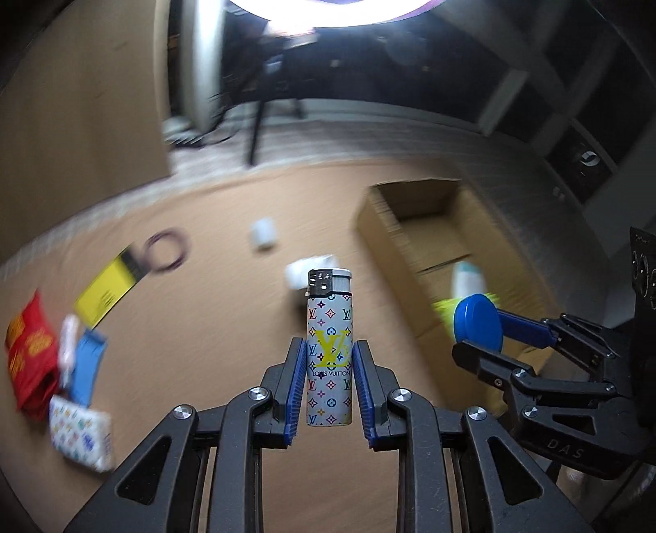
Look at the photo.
> What's the z-distance of the tan mat at (213, 320) from the camera? Report lengths in m. Just the number.
0.21
> How far is the white patterned lighter at (330, 345) away from the tan mat at (213, 320)? Report lengths in m. Just the number.
0.14
> Distance of the lid at (478, 322) relative to point (499, 246)? Report lengths in m. Just the number.
0.21
> How far does the camera sit from the white patterned lighter at (330, 345)? Report lengths in m. Just the number.
0.12
> From this vantage point, how far off is the lid at (478, 322)? Report lengths in m. Just the number.
0.14
> How far is point (168, 320) away from point (458, 257)? Report lengths in m. Just the number.
0.36
